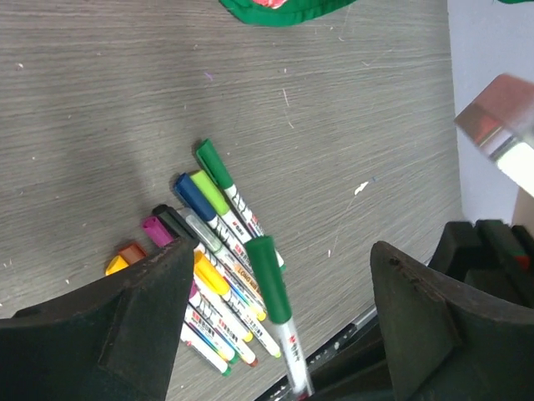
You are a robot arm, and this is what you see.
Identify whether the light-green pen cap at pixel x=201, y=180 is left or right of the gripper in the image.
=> Left
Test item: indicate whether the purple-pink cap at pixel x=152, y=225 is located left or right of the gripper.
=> Left
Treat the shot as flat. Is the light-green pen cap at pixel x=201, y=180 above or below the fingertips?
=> Above
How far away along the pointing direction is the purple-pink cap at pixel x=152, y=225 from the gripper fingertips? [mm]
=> 66 millimeters
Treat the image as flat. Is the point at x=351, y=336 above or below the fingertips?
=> Below
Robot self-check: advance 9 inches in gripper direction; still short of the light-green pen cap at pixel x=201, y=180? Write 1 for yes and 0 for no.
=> 0
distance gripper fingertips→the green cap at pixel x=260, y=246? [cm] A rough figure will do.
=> 1 centimeter
